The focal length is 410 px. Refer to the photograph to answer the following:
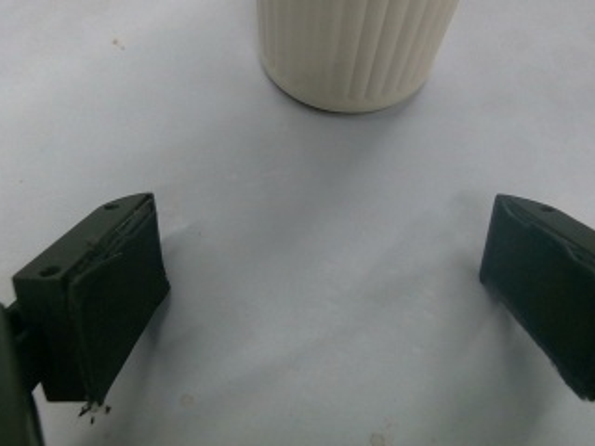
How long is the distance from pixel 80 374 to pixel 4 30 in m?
0.132

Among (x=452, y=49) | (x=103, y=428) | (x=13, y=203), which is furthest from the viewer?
(x=452, y=49)

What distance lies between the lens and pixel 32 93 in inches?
4.92

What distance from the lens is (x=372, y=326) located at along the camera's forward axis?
98 mm

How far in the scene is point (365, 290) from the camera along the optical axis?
4.01 inches

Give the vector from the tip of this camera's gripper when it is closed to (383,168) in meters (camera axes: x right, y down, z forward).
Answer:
(0.015, -0.018, 0.005)

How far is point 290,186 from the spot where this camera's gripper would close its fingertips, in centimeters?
1.7

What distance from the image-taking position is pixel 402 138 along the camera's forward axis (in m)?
0.121

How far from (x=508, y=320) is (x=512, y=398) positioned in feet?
0.059

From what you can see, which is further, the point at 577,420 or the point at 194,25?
the point at 194,25

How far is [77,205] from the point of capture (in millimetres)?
110

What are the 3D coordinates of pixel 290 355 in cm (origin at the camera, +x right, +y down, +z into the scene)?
(-0.2, 3.1, 9.5)

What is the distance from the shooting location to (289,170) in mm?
116

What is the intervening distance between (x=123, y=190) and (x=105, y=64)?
4.8cm

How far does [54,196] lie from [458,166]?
0.114 metres

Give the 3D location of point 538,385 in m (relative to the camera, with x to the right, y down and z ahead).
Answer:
(0.056, 0.038, 0.093)

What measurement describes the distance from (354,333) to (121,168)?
3.09 inches

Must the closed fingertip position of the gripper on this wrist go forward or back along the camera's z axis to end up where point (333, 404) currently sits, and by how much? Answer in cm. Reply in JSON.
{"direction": "back", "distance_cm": 2.1}

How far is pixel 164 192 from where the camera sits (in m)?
0.112

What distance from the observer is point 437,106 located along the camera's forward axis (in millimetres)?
126

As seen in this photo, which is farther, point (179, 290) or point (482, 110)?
point (482, 110)

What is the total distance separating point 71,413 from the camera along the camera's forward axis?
8.6 cm

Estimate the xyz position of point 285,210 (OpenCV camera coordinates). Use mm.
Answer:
(-3, -3, 110)

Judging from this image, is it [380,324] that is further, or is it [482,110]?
[482,110]

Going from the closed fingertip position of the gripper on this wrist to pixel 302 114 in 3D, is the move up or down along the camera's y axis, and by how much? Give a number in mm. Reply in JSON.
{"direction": "up", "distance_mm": 35}

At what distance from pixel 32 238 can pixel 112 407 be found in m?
0.049

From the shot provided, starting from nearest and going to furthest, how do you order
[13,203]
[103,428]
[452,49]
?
[103,428]
[13,203]
[452,49]
